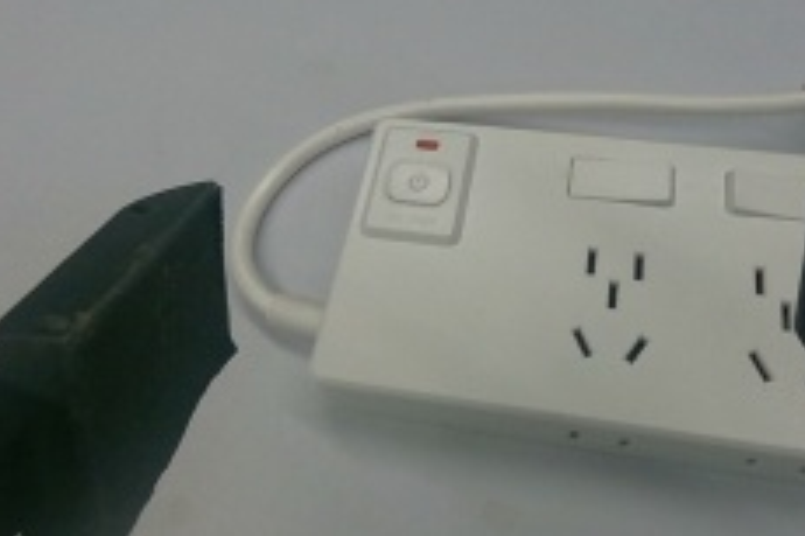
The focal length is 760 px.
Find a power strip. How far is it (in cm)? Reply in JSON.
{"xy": [561, 310], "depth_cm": 19.9}
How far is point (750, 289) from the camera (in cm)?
19.7
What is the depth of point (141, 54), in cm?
29.7
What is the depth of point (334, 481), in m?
0.205
